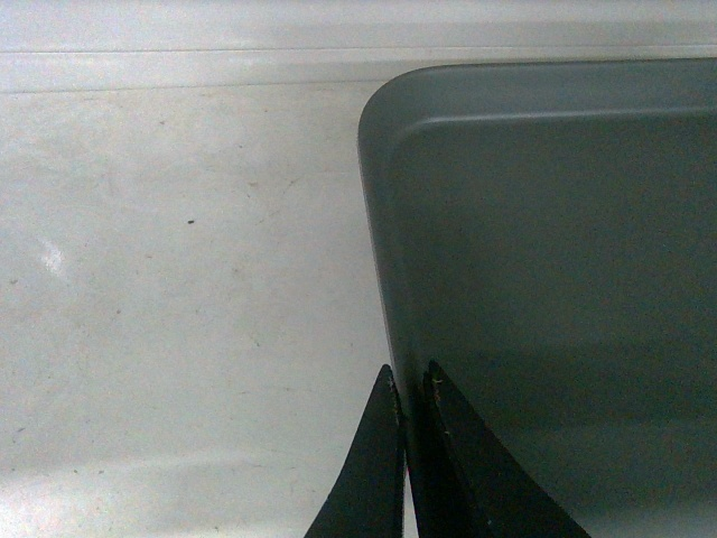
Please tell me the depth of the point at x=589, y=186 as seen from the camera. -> The camera is 14.5 centimetres from the point at x=589, y=186.
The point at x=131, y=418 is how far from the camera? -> Roughly 16.1 centimetres from the viewpoint.
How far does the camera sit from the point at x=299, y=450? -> 15.7 centimetres, roughly.
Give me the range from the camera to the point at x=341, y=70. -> 27.7 centimetres from the camera.
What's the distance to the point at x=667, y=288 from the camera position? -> Estimated at 12.4 centimetres.
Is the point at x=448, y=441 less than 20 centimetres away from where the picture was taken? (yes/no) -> Yes
